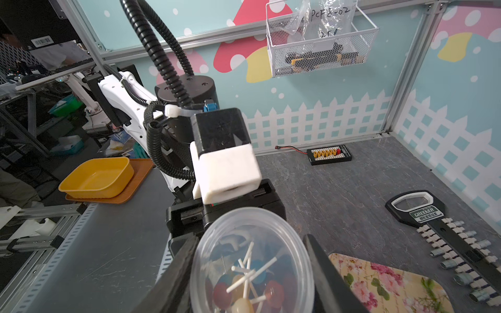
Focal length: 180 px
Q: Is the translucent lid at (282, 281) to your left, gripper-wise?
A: No
